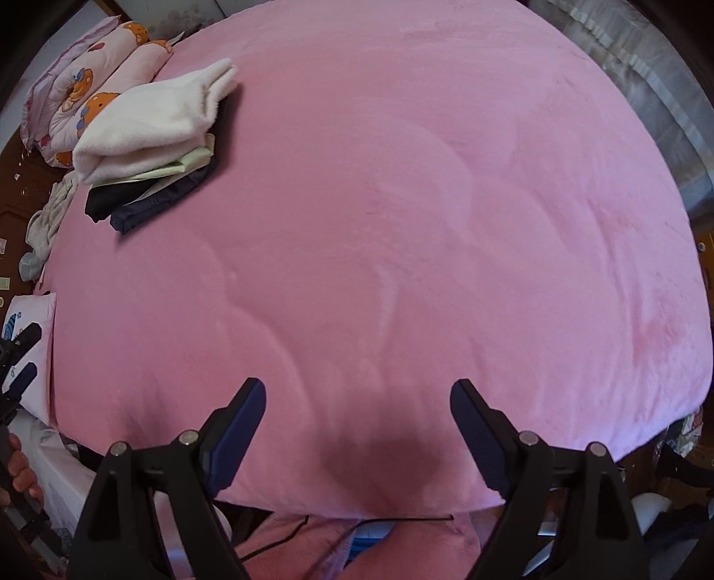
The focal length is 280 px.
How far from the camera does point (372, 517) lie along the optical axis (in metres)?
0.271

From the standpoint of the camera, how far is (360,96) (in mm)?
343

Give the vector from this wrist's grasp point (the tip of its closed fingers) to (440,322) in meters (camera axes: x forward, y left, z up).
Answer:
(0.153, -0.087, 0.020)

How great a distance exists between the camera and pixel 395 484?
10.54 inches

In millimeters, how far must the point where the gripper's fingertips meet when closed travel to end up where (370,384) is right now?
163

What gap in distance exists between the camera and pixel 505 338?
268 millimetres

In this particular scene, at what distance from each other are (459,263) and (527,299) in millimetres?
90

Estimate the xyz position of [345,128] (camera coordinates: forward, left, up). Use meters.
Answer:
(0.336, 0.017, 0.257)

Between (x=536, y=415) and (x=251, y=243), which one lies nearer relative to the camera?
(x=536, y=415)

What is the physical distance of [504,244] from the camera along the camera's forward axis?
281 millimetres

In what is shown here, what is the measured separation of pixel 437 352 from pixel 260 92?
54.8 centimetres

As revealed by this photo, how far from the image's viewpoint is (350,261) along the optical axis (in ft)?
0.999

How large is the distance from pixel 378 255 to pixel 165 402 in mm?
368

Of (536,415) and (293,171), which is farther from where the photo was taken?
(293,171)

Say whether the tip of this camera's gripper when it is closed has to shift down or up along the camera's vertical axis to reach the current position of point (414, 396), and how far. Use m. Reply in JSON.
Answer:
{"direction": "down", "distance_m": 0.059}

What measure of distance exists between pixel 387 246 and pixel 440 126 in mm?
206

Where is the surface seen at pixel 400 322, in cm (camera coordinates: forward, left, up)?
(28.9, -4.5, -1.6)

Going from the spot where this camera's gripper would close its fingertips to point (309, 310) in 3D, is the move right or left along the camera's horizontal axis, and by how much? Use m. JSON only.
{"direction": "left", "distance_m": 0.055}

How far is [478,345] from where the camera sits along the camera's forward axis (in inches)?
10.73

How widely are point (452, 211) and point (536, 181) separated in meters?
0.141

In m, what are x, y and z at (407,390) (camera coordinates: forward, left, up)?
(0.278, -0.052, -0.088)

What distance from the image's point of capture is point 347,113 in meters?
0.340

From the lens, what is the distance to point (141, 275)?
0.361m

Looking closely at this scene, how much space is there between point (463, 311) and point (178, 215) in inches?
17.55
